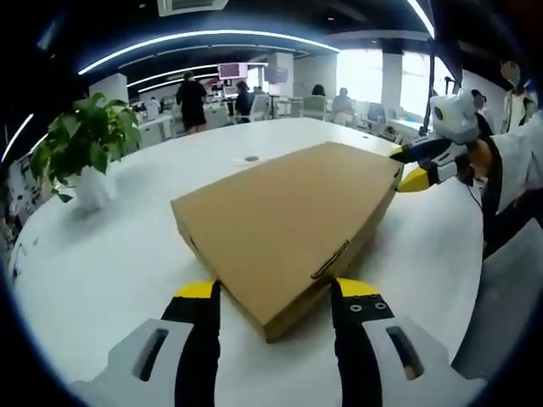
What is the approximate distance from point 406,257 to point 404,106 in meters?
4.995

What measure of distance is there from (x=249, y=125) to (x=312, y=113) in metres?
2.420

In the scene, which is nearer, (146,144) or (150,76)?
(146,144)

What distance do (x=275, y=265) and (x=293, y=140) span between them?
2.030 feet

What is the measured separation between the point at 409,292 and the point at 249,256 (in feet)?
0.674

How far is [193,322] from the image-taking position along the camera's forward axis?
62 mm

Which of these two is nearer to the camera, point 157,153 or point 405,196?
point 405,196

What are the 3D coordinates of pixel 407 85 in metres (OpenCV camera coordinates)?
(3.291, -2.971, 2.894)

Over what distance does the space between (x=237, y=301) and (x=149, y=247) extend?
0.752ft

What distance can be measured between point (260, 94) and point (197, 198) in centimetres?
289.8

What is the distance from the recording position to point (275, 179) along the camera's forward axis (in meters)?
0.190

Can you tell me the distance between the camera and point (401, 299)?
0.153 metres

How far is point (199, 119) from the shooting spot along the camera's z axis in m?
2.321

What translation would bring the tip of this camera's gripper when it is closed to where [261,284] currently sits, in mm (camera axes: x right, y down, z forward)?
(-6, -5, -34)

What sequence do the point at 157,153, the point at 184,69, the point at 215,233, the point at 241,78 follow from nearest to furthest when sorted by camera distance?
1. the point at 215,233
2. the point at 157,153
3. the point at 241,78
4. the point at 184,69

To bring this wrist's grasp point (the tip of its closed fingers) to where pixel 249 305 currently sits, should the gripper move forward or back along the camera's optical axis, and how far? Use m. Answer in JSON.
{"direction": "back", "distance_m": 0.044}

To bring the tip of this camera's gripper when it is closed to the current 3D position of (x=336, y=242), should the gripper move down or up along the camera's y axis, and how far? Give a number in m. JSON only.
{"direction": "up", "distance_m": 0.023}

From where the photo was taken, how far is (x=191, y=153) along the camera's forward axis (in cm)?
58.3

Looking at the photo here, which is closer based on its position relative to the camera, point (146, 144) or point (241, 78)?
point (146, 144)

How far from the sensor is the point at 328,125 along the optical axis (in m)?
0.961

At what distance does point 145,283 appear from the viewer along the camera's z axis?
171mm

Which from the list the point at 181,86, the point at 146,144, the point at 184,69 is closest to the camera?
the point at 181,86

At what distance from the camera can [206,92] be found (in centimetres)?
220.4

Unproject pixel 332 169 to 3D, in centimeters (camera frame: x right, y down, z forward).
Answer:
(6.7, -4.1, 21.1)

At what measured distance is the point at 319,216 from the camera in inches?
5.43

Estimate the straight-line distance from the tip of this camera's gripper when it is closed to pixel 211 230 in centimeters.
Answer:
5.6

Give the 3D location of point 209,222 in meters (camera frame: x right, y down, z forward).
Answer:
(-0.054, 0.016, 0.133)
